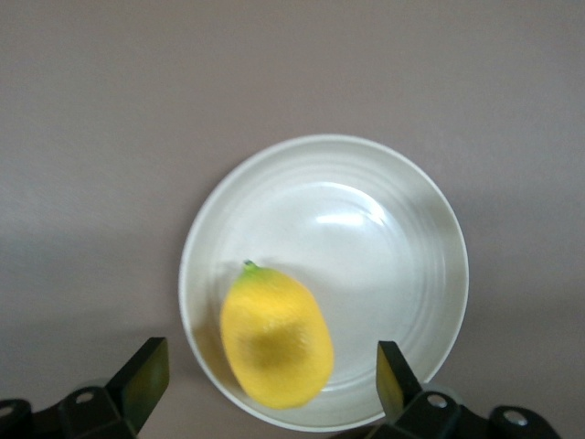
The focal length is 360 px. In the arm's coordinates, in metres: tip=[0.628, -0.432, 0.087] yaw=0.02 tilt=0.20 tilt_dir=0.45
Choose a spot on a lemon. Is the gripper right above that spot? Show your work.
Lemon: pixel (275, 333)
Where the gripper would land: (266, 335)
Error right in the image ≈ 0.005 m
Error up in the image ≈ 0.001 m
Image right, in the arm's axes = (cos(yaw), sin(yaw)) = (cos(0.02), sin(0.02)) = (1.000, 0.020)
Image up, in the arm's axes = (-sin(yaw), cos(yaw)) = (-0.020, 1.000)
Move = error right · image right + error up · image up = 0.005 · (1.000, 0.020) + 0.001 · (-0.020, 1.000) = (0.005, 0.001) m
Goal = tip + move = (0.628, -0.432) + (0.005, 0.001) = (0.633, -0.431) m
Length of the move = √(0.005² + 0.001²) = 0.005 m
Lined up (within 0.02 m)? 0.005 < 0.02, so yes
